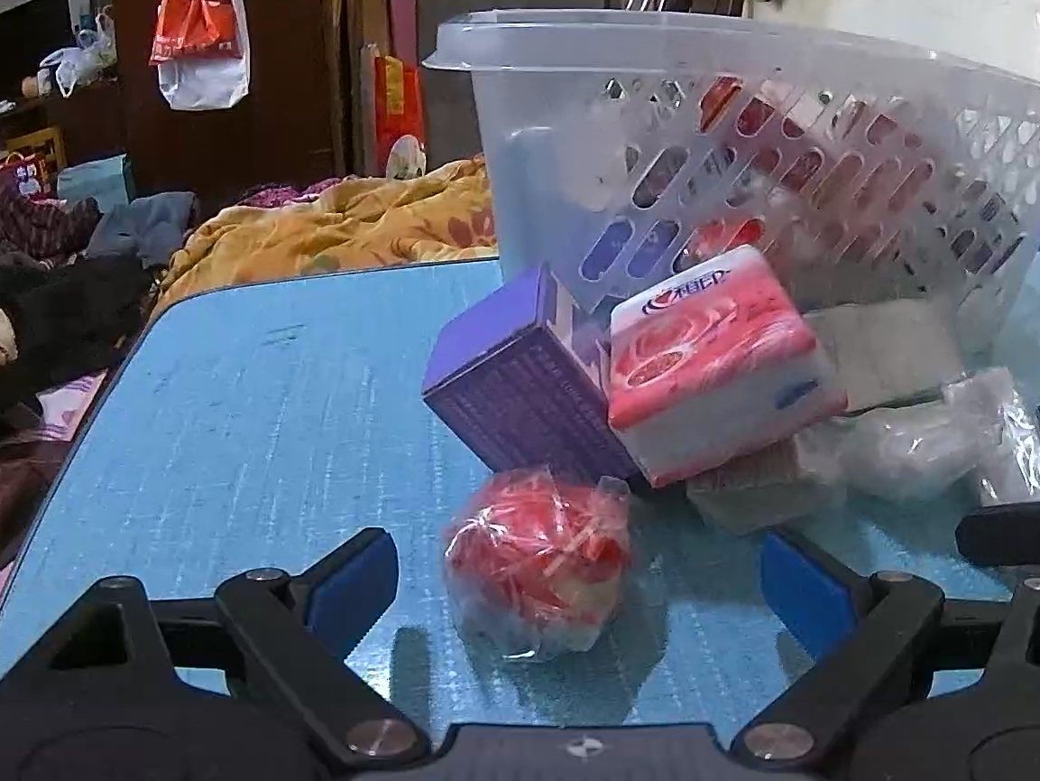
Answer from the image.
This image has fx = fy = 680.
If someone meant to list the pink tissue pack @ (714, 359) and the red wrapped ball @ (538, 562) from left to right but mistakenly went right to left, which would they name first, the red wrapped ball @ (538, 562) or the pink tissue pack @ (714, 359)? the pink tissue pack
A vertical line sweeps across the photo from left to right. Which does it reach last, the red wrapped ball @ (538, 562) or the pink tissue pack @ (714, 359)? the pink tissue pack
If pixels are streamed from the bottom row upward, does the pink tissue pack @ (714, 359) arrive after the red wrapped ball @ (538, 562)? yes
With y pointing up, when moving the mouse from the red wrapped ball @ (538, 562) to the pink tissue pack @ (714, 359), is the vertical offset negative or positive? positive
